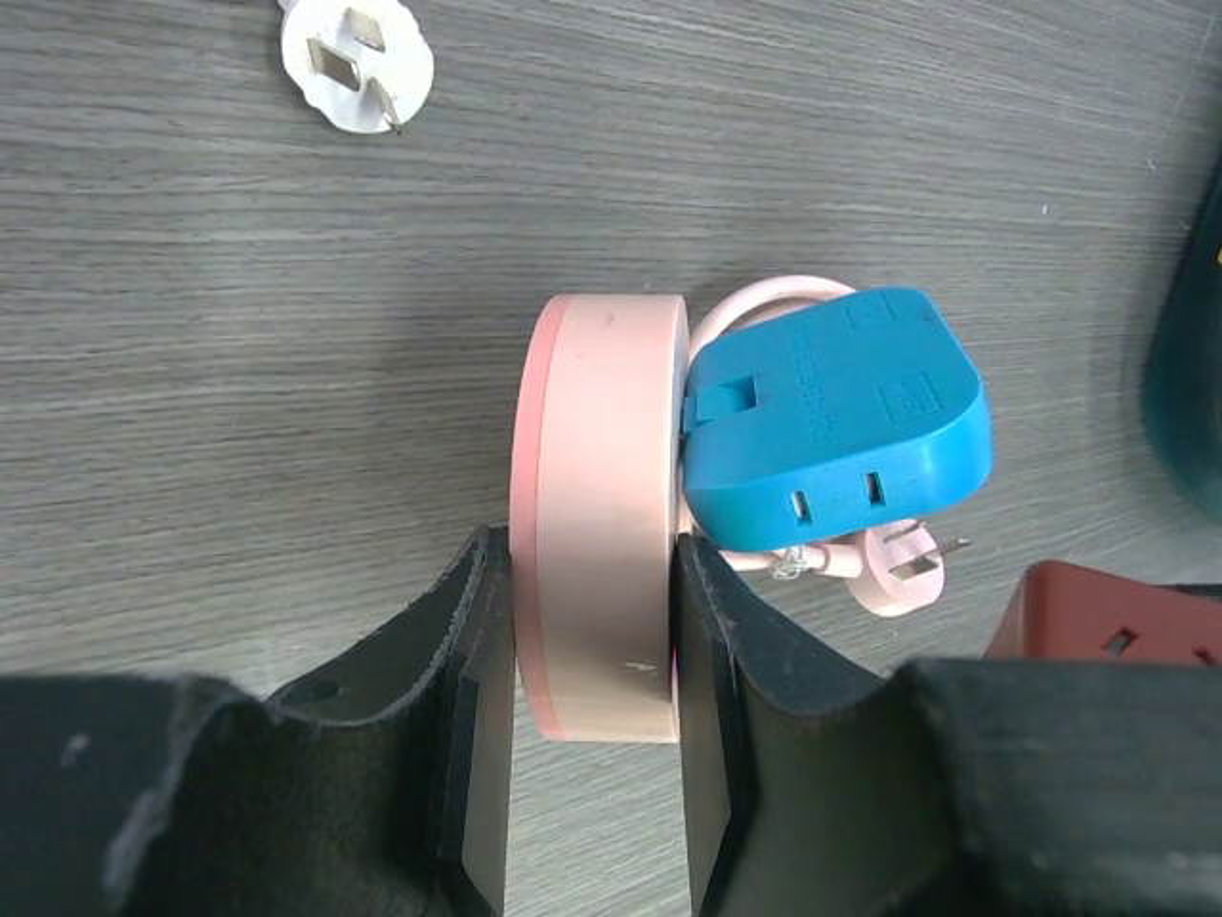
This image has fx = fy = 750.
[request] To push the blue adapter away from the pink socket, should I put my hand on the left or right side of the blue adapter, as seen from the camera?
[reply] Left
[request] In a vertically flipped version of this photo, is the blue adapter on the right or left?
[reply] Right
